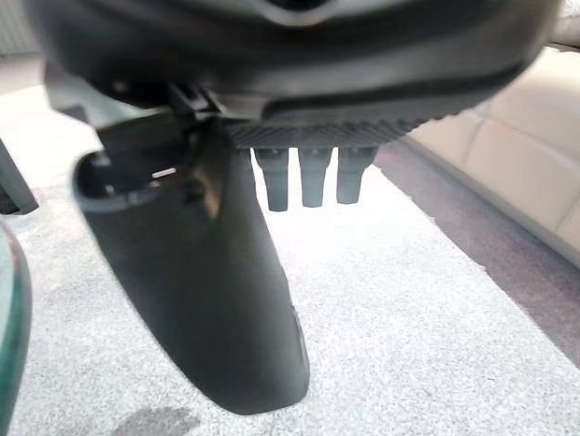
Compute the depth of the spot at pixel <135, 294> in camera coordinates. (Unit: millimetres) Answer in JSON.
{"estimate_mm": 62}

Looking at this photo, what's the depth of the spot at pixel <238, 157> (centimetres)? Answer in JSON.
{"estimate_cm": 6.6}

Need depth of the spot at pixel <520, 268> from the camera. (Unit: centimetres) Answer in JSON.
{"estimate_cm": 56.5}

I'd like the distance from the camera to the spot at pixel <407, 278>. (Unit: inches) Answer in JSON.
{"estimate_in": 21.5}

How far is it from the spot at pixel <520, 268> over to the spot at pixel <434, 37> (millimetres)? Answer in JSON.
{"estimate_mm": 696}

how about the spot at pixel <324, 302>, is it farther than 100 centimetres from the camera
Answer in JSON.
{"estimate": false}

